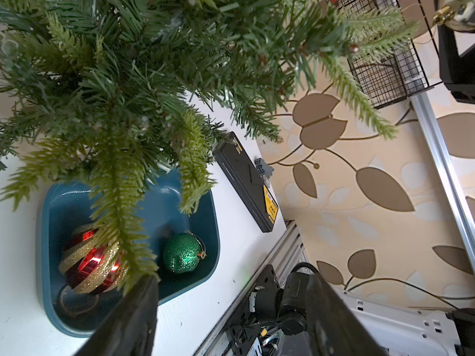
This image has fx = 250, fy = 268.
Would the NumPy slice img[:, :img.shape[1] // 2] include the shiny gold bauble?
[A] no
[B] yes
A
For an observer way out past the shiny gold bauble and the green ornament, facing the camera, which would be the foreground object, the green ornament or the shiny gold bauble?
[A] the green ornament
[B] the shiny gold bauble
A
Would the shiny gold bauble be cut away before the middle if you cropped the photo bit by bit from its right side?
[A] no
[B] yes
B
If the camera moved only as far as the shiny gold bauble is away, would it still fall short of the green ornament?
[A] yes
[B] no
A
